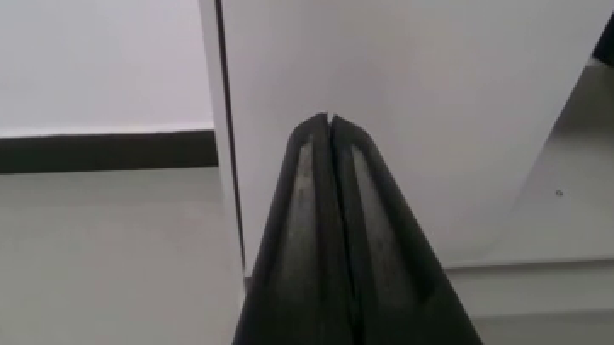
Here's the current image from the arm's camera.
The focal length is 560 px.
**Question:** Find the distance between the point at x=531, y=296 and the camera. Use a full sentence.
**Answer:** The point at x=531, y=296 sits 59.1 cm from the camera.

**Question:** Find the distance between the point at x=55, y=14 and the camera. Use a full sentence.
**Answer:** The point at x=55, y=14 sits 49.8 cm from the camera.

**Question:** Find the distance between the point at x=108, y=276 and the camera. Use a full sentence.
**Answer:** The point at x=108, y=276 sits 57.5 cm from the camera.

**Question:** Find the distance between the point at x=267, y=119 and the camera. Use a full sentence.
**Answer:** The point at x=267, y=119 sits 31.9 cm from the camera.

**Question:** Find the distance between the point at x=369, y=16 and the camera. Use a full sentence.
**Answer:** The point at x=369, y=16 sits 27.2 cm from the camera.

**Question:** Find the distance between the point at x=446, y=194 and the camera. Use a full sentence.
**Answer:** The point at x=446, y=194 sits 38.8 cm from the camera.

